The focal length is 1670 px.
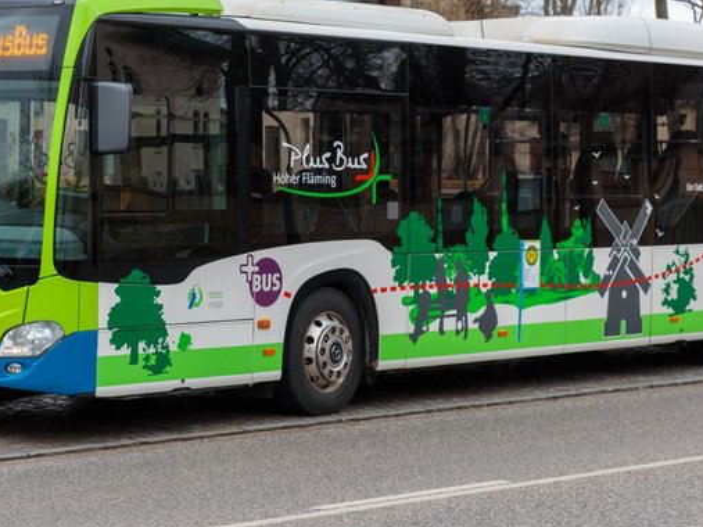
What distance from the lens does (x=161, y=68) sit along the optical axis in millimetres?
11481

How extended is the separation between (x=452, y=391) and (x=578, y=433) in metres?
2.72

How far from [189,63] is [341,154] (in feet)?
5.24

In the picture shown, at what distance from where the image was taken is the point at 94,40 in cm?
1107

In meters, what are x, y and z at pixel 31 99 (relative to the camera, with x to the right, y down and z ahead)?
(-2.12, -1.09, 11.05)

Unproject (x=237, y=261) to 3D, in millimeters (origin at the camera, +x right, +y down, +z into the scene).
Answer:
(-809, -15, 11907)

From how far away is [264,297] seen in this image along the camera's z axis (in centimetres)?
1209

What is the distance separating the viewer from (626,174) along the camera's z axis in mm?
15453

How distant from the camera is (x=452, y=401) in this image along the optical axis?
1392 cm

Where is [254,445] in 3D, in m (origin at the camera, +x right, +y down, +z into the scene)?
(-0.65, 1.22, 11.25)

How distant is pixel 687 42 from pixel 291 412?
6.07m

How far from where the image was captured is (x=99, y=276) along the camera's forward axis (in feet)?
36.2

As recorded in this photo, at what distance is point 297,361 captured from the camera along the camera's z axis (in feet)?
40.9

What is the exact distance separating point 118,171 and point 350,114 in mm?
2318

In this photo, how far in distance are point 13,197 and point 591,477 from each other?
4145 mm

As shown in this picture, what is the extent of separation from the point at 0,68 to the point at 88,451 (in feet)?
8.57

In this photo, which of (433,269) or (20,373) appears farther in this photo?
(433,269)

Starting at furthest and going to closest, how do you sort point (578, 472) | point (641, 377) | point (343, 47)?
point (641, 377), point (343, 47), point (578, 472)

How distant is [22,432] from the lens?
38.4 ft

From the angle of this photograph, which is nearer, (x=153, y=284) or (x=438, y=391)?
(x=153, y=284)

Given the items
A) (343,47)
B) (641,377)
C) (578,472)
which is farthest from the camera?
(641,377)

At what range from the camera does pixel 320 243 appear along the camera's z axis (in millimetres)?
12517

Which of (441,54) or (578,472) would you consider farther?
(441,54)
